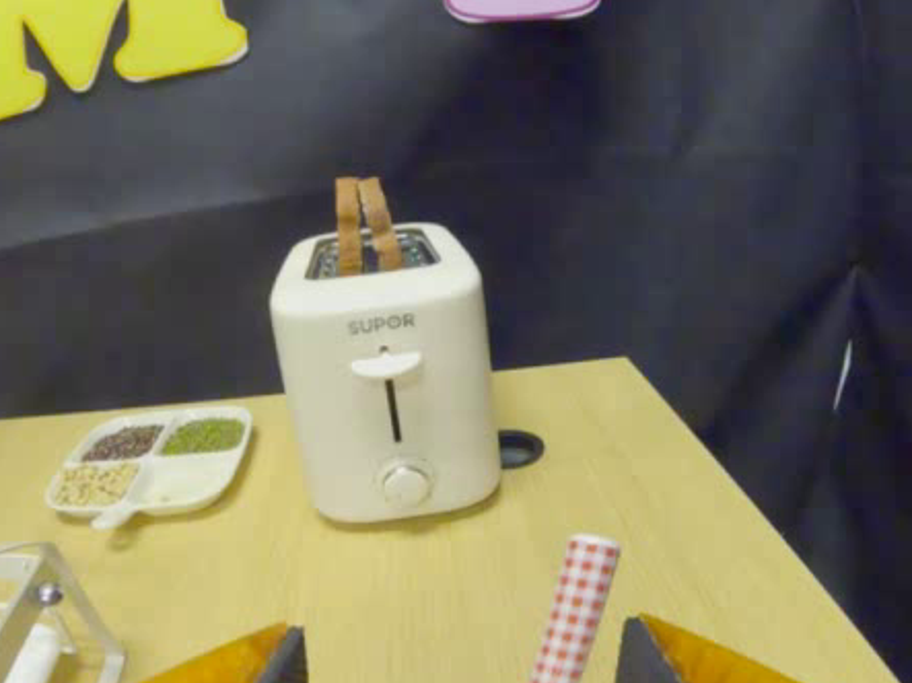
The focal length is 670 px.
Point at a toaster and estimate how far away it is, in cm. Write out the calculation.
Location: (381, 326)
Edges: (285, 385), (488, 360)
Size in pixels = sqrt((488 - 285)^2 + (385 - 360)^2) = 205 px
Physical size: about 11.6 cm
Depth = focal length * physical size / size in pixels = 670 * 11.6 / 205 = 37.9 cm
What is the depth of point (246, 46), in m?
0.573
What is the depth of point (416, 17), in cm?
58.2
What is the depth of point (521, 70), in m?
0.619
